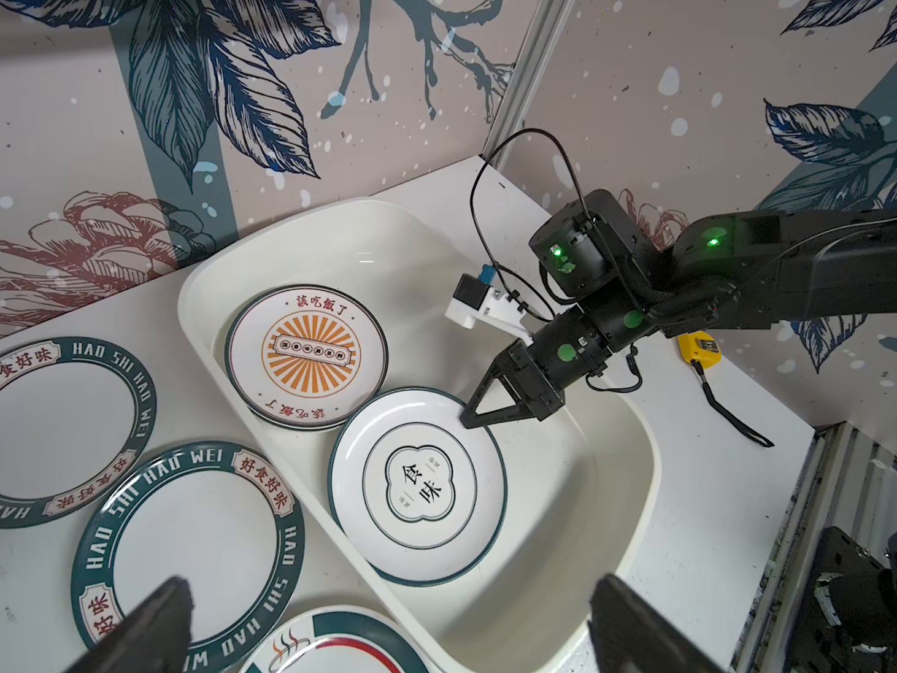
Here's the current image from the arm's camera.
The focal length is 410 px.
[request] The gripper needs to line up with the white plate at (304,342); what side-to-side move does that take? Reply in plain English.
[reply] 0.100 meters to the left, approximately.
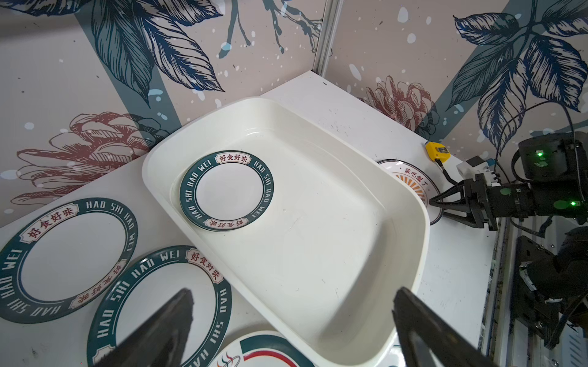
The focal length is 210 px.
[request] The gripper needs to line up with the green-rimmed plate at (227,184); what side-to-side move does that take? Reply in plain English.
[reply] 0.135 meters to the left, approximately.
